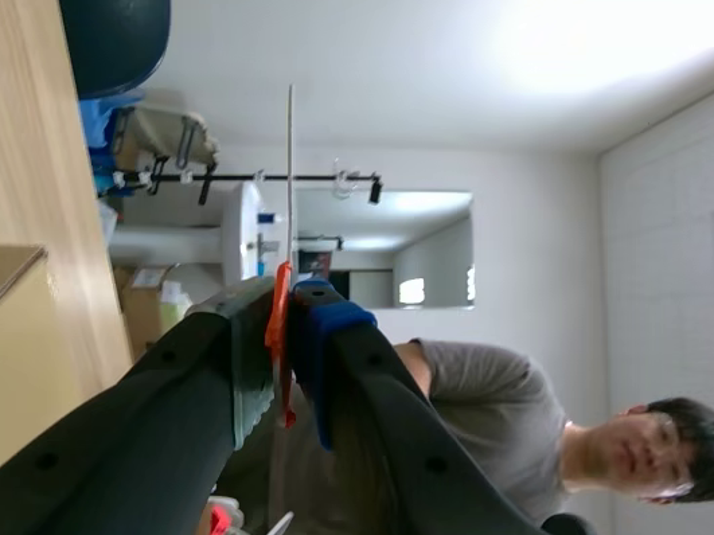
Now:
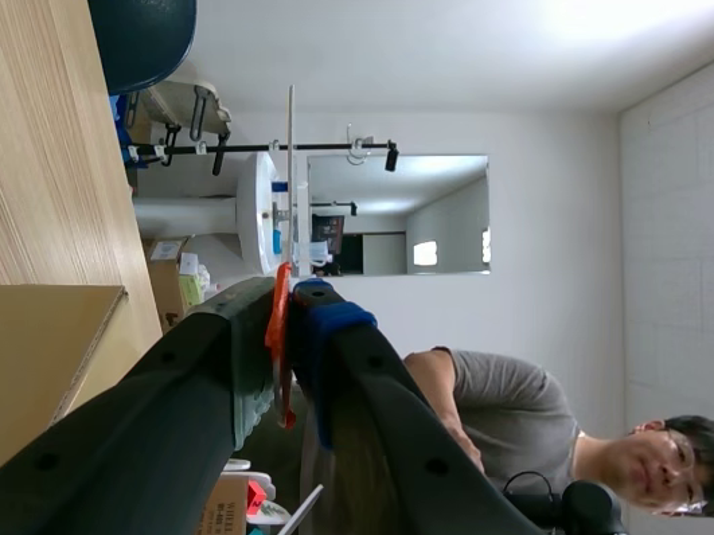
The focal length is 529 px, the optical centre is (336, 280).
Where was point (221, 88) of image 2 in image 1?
[210, 119]
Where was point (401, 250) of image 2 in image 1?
[388, 288]
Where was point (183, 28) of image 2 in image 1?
[157, 40]
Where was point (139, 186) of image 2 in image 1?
[124, 213]
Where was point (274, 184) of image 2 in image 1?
[260, 216]
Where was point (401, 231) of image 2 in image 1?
[388, 269]
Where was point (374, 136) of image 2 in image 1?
[360, 170]
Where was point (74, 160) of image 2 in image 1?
[34, 157]
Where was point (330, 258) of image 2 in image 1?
hidden
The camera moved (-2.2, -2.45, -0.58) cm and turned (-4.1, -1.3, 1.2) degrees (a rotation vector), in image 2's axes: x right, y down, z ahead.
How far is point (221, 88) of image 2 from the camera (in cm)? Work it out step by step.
In image 1: (210, 119)
Lens distortion: small
Without the rotation = (210, 119) rotated by (4.1, 1.3, -1.2) degrees = (216, 80)
Disparity in y = 80 - 88 = -8 px, too small to triangulate
Depth by eye ≈ 213.0 cm
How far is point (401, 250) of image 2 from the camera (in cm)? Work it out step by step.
In image 1: (388, 288)
Lens distortion: small
Without the rotation = (388, 288) rotated by (4.1, 1.3, -1.2) degrees = (400, 249)
Disparity in x = 400 - 401 = -1 px, too small to triangulate
Depth by eye ≈ 266.7 cm
